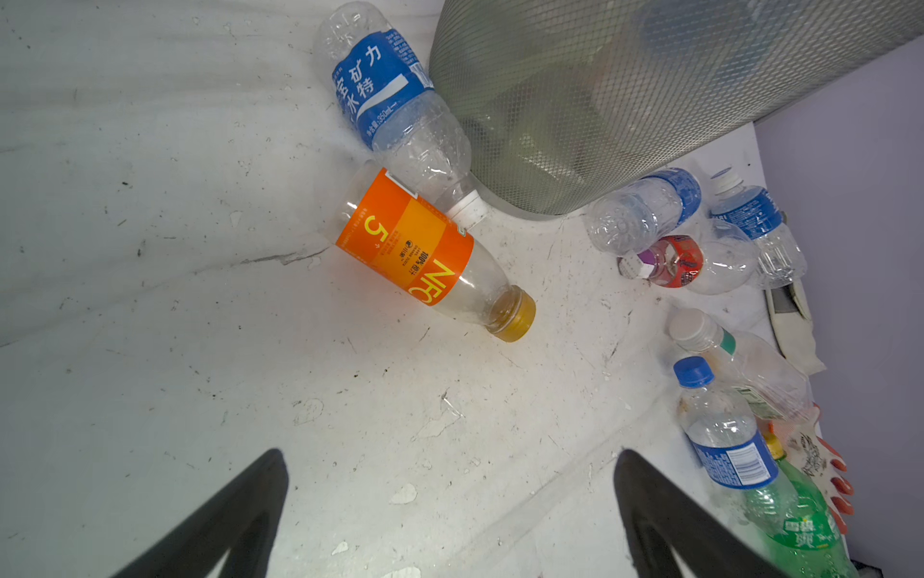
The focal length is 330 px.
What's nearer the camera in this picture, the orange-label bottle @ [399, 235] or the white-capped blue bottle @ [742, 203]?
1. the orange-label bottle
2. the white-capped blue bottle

1

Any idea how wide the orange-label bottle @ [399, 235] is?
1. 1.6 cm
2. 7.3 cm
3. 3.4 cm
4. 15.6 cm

2

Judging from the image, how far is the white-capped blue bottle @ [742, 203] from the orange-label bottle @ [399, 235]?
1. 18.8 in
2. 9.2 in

1

